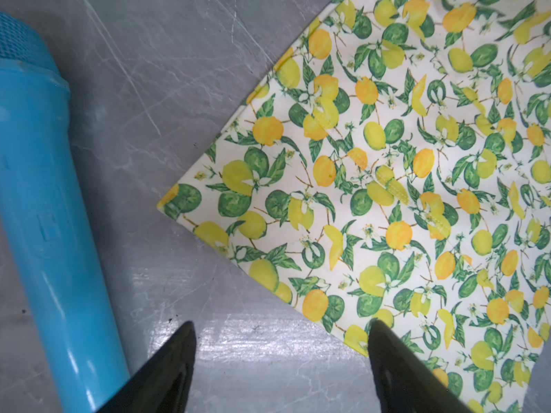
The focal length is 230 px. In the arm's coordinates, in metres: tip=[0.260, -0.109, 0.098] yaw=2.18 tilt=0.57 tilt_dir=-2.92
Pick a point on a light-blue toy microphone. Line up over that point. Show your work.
Light-blue toy microphone: at (15, 91)
Where the gripper would land: (261, 285)
Offset right in the picture ≈ -0.127 m
Offset up in the picture ≈ 0.103 m
Picture right, in the arm's axes = (cos(yaw), sin(yaw)) = (cos(2.18), sin(2.18)) = (-0.572, 0.820)
Picture up, in the arm's axes = (-sin(yaw), cos(yaw)) = (-0.820, -0.572)
Move = offset right × picture right + offset up × picture up = -0.127 × (-0.572, 0.820) + 0.103 × (-0.820, -0.572) = (-0.012, -0.163) m
New position = tip + move = (0.260, -0.109) + (-0.012, -0.163) = (0.248, -0.272) m
Distance to move = √((-0.012)² + (-0.163)²) = 0.163 m
Lined up already (within 0.02 m)? 0.163 ≥ 0.02, so no
